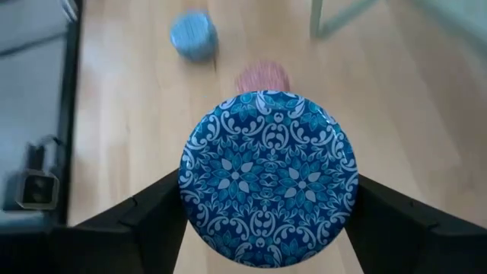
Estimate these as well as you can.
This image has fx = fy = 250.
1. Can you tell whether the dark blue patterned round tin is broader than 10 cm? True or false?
False.
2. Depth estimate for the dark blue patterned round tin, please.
7.9 cm.
